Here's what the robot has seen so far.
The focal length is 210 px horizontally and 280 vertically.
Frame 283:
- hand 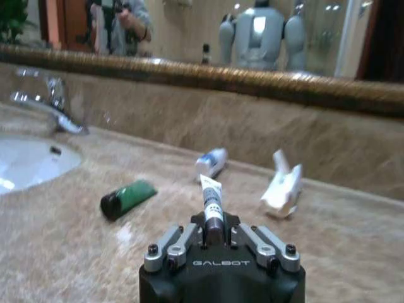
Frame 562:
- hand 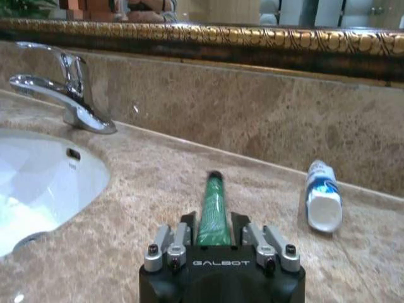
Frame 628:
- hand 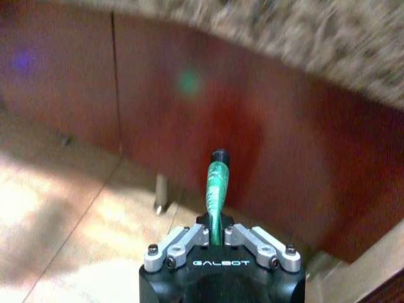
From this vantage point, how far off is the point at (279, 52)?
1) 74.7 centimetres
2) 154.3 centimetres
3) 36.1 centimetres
3)
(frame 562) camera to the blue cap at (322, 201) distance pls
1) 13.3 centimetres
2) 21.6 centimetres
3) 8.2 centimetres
2)
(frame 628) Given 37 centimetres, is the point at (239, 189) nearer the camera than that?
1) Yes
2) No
2)
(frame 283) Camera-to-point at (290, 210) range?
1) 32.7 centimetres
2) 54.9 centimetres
1)
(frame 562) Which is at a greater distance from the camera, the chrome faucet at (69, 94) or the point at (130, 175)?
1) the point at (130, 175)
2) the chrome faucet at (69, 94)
2)
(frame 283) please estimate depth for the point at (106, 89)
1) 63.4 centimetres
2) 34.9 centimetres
1)
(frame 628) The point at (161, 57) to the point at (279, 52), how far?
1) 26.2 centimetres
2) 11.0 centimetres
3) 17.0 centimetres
1)
